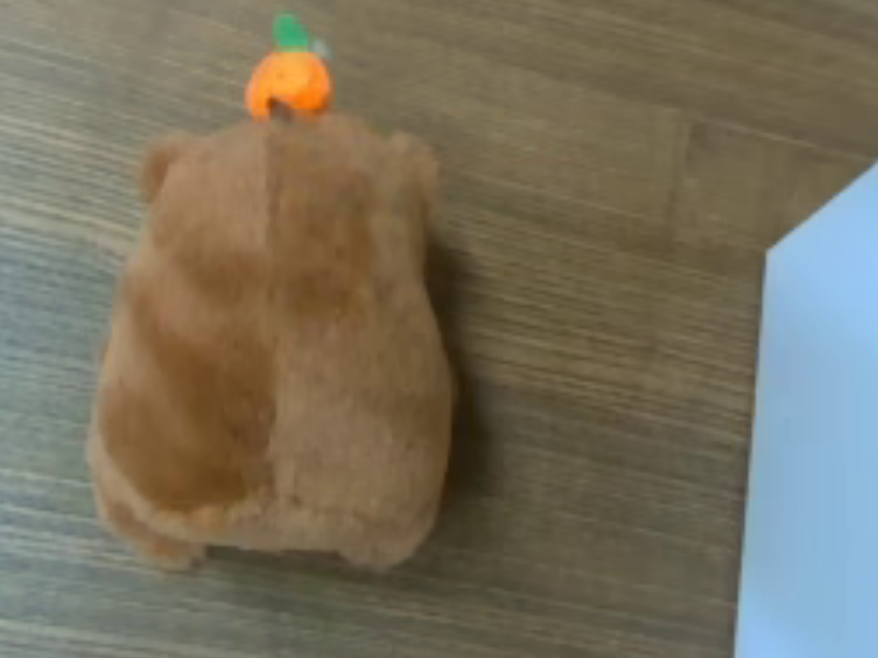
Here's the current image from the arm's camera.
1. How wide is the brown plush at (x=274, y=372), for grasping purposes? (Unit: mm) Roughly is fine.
68
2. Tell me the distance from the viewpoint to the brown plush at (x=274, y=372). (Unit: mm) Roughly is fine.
223
